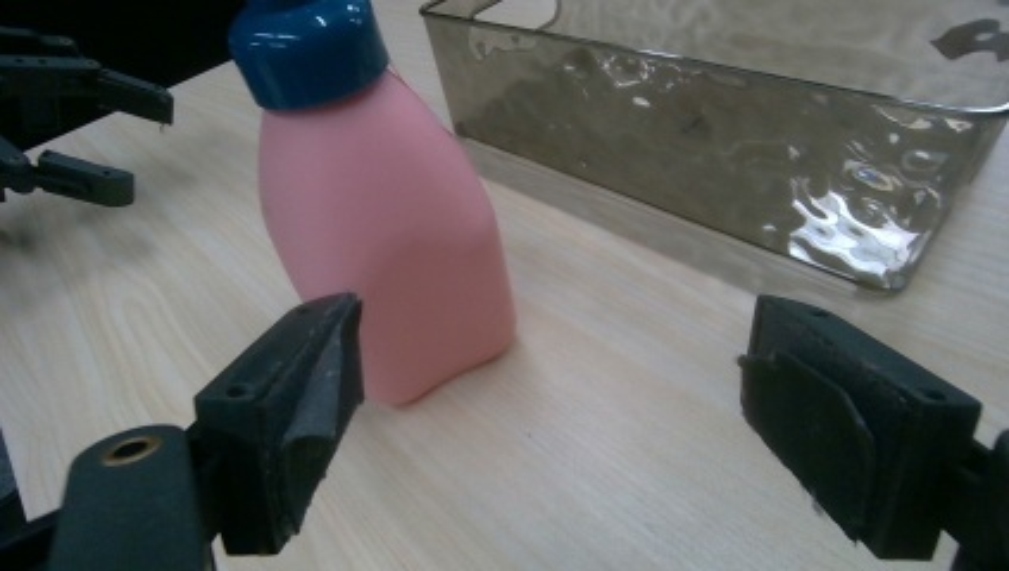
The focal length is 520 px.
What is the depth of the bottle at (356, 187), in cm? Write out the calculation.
True size ≈ 6.1 cm
Opposite edges: (269, 234), (453, 136)
Size in the image = √((453 - 269)² + (234 - 136)²) = 208 px
Depth = focal length · true size / size in the image = 520 · 6.1 / 208 = 15.2 cm
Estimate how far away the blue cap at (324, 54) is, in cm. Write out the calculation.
True size ≈ 3.7 cm
Opposite edges: (232, 54), (386, 54)
Size in the image = 386 - 232 = 154 px
Depth = focal length · true size / size in the image = 520 · 3.7 / 154 = 12.5 cm
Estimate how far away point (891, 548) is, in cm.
6.7
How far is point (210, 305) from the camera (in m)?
0.260
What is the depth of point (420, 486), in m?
0.176
